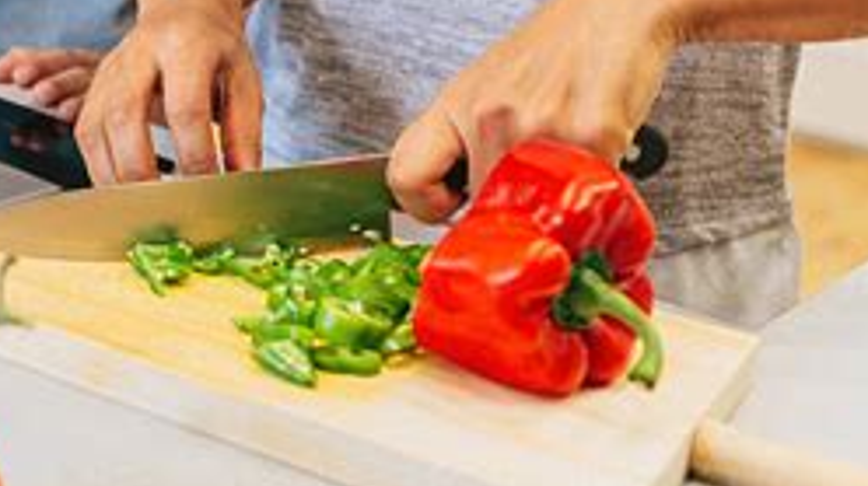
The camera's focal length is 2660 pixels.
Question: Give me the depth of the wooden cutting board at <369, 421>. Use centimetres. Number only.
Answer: 104.2

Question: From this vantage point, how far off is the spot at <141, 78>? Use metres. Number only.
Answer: 1.279

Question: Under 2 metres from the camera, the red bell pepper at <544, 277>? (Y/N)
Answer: Y

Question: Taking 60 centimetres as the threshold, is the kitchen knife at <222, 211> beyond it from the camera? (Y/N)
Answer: Y

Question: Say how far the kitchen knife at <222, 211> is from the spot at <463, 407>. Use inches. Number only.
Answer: 7.0

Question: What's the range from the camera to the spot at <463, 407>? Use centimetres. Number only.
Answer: 105.3

